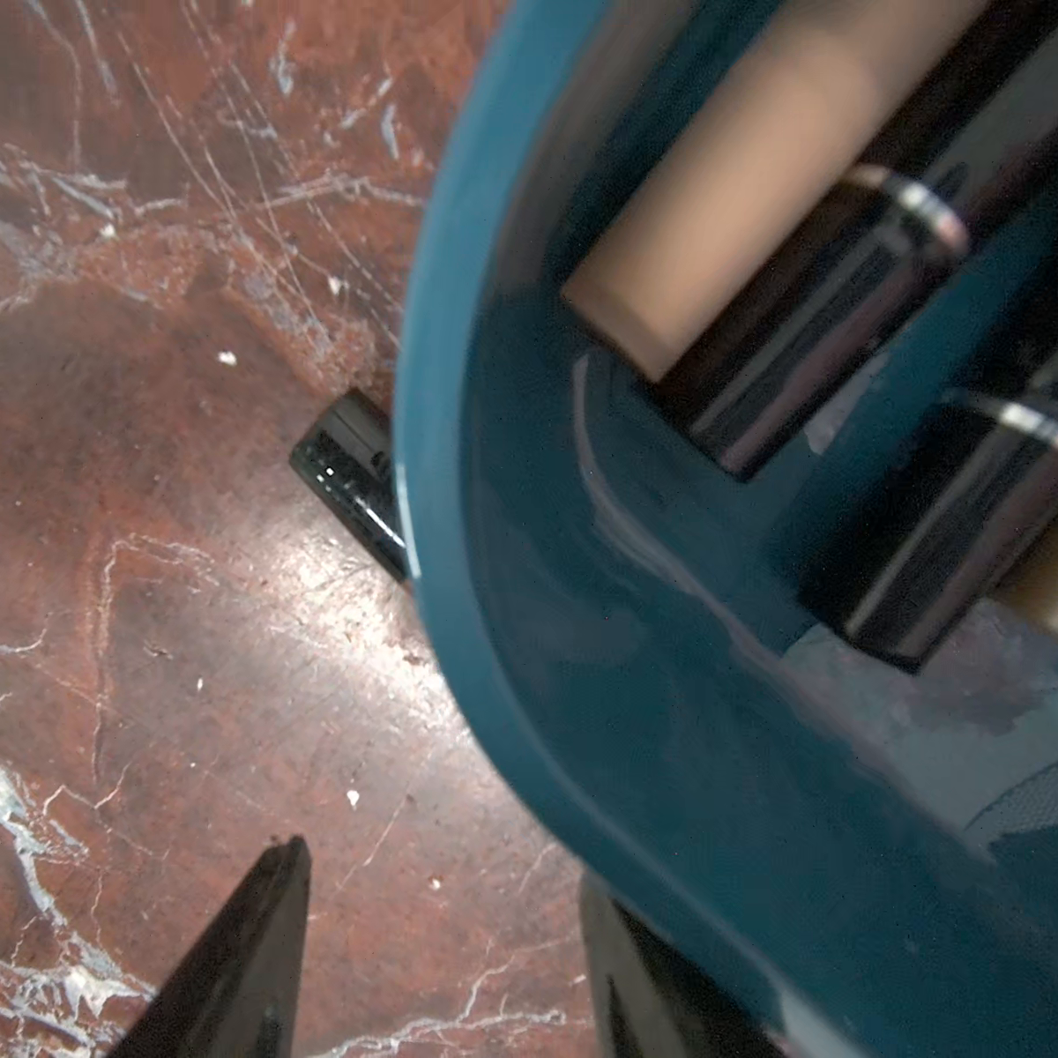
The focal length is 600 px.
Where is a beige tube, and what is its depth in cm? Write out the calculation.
Location: (839, 60)
Endpoints: (710, 98), (823, 194)
Apparent size = sqrt((823 - 710)^2 + (194 - 98)^2) = 148 px
Actual size ≈ 2.0 cm
Depth = focal length * actual size / apparent size = 600 * 2.0 / 148 = 8.1 cm
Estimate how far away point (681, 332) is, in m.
0.09
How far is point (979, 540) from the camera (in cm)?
8.9
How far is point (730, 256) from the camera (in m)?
0.08
